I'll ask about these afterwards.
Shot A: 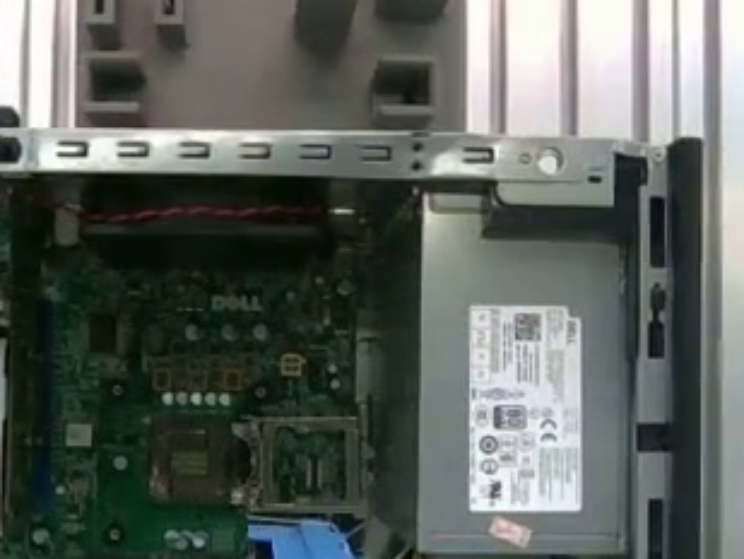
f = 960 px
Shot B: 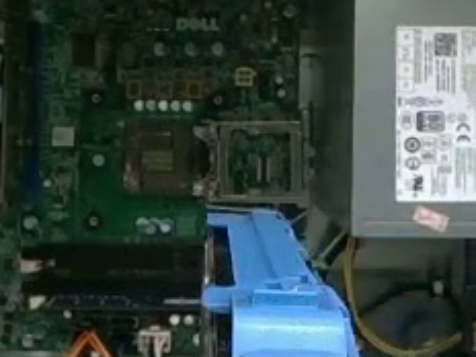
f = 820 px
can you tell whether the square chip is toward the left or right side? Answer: left
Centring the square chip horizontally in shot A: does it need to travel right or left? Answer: right
